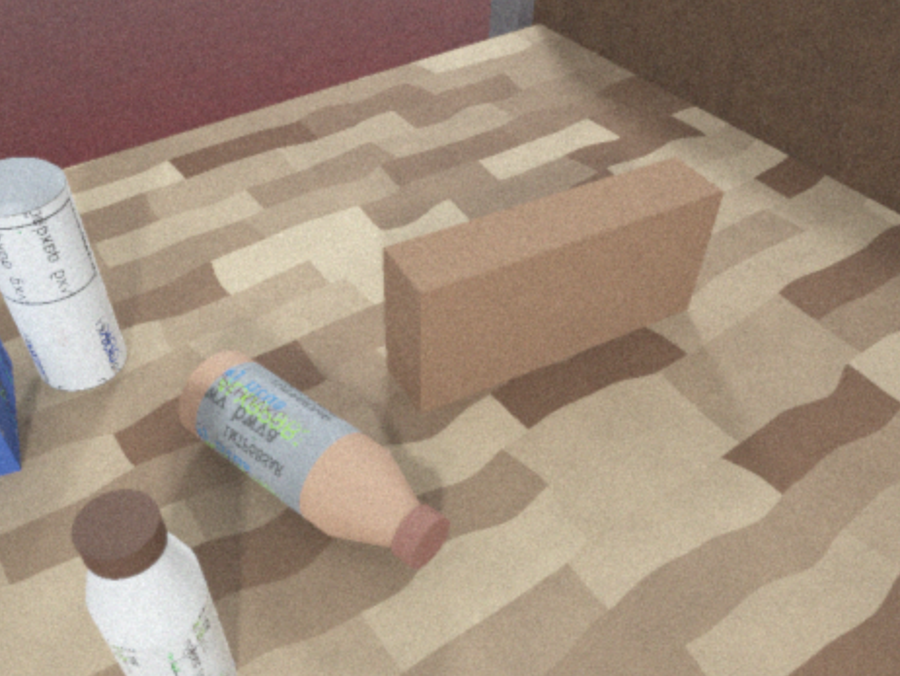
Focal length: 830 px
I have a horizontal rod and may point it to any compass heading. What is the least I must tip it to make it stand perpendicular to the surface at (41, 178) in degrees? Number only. 88
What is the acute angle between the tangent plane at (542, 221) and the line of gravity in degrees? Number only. 90
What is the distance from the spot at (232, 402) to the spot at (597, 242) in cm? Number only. 22.3
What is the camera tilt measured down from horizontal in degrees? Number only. 42
